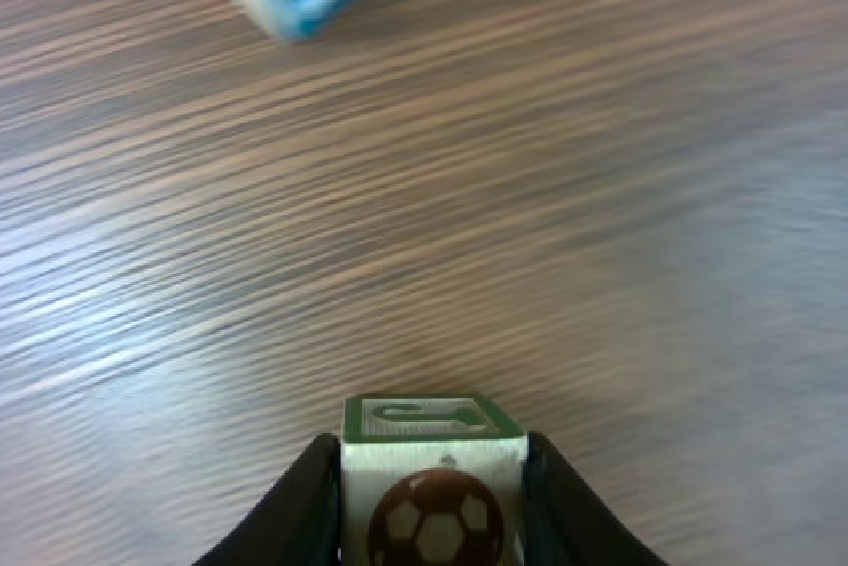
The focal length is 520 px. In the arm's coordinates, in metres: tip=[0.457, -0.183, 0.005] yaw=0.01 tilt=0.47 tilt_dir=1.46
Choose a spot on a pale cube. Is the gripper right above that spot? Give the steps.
Pale cube: pixel (436, 510)
Spot straight below the gripper: (428, 462)
Offset right in the image ≈ 0.000 m
Offset up in the image ≈ 0.000 m
Image right, in the arm's axes = (cos(yaw), sin(yaw)) = (cos(0.01), sin(0.01)) = (1.000, 0.010)
Image up, in the arm's axes = (-sin(yaw), cos(yaw)) = (-0.010, 1.000)
Move = offset right × image right + offset up × image up = 0.000 × (1.000, 0.010) + 0.000 × (-0.010, 1.000) = (0.000, 0.000) m
Target = tip + move = (0.457, -0.183) + (0.000, 0.000) = (0.457, -0.183) m
Distance to move = √(0.000² + 0.000²) = 0.000 m
Lined up (within 0.02 m)? 0.000 < 0.02, so yes
